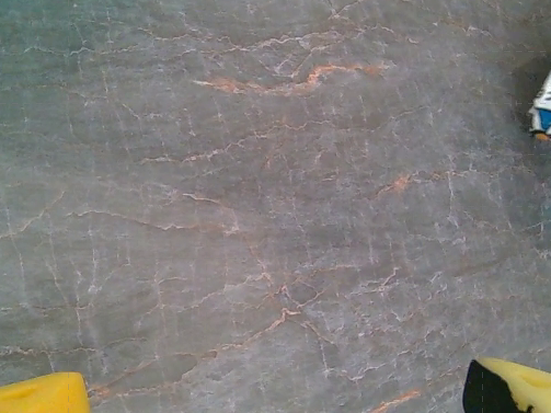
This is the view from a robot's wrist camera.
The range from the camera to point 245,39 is 31.8 cm.
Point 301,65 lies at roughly 33.7 cm from the camera.
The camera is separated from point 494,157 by 43.1 cm.
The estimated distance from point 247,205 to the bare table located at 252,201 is 0.5 cm.
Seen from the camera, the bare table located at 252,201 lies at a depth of 29.6 cm.
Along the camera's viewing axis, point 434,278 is 36.2 cm out.
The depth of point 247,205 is 29.3 cm.
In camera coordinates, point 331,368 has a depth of 30.0 cm.
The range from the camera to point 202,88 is 29.4 cm.
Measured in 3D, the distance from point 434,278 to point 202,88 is 24.1 cm.
